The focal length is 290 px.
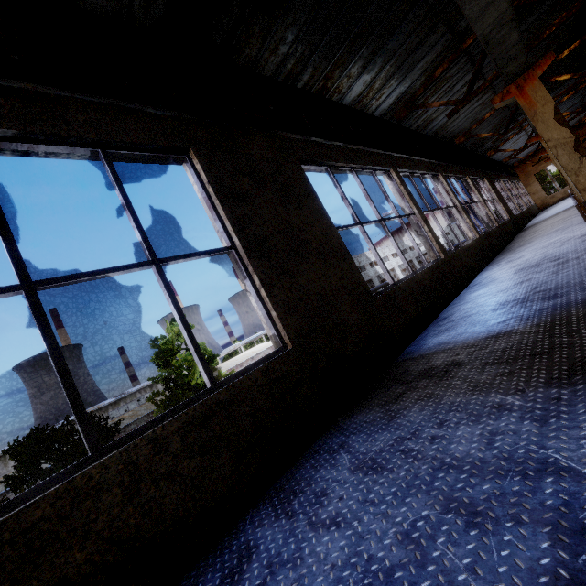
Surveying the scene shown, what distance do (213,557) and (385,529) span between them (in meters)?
1.25

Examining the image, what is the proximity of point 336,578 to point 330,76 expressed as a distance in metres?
7.69

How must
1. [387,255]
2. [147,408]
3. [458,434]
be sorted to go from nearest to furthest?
1. [458,434]
2. [147,408]
3. [387,255]

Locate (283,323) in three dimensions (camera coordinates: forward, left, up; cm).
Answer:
(327, 11, -34)

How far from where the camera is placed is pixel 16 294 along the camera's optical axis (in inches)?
81.3

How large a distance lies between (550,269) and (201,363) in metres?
5.57

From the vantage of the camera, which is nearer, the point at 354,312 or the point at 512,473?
the point at 512,473

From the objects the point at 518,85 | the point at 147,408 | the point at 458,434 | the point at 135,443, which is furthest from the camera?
the point at 147,408

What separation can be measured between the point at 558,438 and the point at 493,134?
15721mm

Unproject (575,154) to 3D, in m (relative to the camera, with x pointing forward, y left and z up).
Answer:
(6.39, -6.16, 3.02)

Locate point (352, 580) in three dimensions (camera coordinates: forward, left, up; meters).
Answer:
(1.29, -0.26, -1.26)

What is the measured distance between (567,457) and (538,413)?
1.36ft

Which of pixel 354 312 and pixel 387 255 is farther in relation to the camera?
pixel 387 255

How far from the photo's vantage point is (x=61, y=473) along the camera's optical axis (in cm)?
181

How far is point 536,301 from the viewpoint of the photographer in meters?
3.63

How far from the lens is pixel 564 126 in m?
6.40

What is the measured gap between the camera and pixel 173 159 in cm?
345

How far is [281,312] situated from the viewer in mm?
3322

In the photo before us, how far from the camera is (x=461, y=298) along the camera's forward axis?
246 inches

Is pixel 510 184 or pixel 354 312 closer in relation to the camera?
pixel 354 312

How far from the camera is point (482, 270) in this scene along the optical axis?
28.7ft

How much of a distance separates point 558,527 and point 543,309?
2.93 meters

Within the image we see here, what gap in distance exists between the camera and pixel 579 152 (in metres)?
6.37
